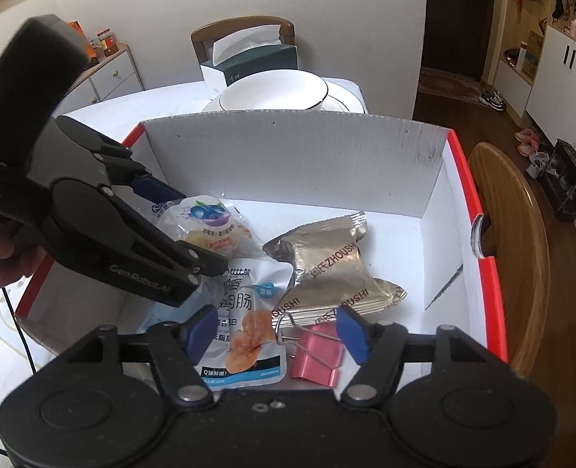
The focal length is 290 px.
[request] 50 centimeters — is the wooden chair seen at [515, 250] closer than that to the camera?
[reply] yes
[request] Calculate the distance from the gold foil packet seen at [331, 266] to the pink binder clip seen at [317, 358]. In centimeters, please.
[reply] 6.4 centimeters
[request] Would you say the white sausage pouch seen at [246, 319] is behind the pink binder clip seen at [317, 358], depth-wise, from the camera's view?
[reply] yes
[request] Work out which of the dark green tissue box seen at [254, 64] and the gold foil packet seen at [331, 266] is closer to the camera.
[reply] the gold foil packet
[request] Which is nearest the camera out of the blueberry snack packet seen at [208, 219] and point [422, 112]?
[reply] the blueberry snack packet seen at [208, 219]
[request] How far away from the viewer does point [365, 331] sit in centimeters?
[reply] 9.6 centimeters
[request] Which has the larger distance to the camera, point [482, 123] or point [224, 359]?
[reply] point [482, 123]
